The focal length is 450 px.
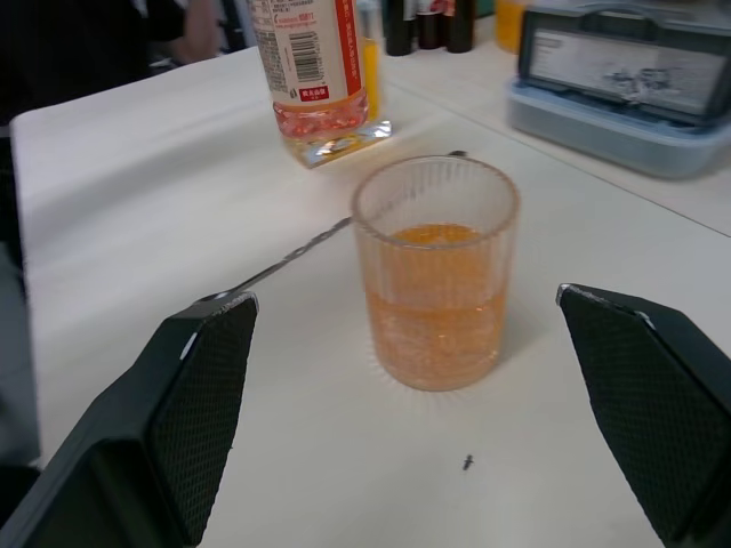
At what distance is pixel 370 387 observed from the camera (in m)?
0.230

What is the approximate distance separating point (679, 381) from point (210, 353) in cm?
7.2

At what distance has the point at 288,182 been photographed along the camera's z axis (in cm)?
37.7

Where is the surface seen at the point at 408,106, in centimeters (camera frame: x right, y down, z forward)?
(4.6, -17.1, 46.3)

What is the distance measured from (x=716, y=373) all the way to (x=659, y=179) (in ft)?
1.067

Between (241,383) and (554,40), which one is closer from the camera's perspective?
(241,383)

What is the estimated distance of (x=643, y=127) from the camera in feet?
1.044

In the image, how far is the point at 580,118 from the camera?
347mm

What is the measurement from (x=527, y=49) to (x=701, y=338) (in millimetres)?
385

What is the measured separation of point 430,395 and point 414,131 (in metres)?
0.278

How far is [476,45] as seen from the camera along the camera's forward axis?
1.898 ft

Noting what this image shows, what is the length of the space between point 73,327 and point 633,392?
0.983ft

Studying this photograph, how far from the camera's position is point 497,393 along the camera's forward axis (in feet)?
0.723

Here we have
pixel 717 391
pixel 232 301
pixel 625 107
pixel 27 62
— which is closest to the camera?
pixel 717 391

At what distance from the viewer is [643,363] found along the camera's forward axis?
73 mm

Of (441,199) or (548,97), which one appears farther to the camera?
(548,97)

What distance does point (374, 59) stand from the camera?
36.7 cm

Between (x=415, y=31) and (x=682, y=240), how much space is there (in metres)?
0.429

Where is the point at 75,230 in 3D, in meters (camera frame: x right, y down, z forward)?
(-0.227, -0.033, 0.351)

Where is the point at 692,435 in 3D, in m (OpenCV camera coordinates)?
(0.047, 0.024, 0.063)

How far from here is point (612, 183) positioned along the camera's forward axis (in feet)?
1.089

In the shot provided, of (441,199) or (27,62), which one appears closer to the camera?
(441,199)

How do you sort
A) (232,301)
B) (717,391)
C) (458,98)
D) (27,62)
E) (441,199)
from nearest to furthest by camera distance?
(717,391), (232,301), (441,199), (458,98), (27,62)
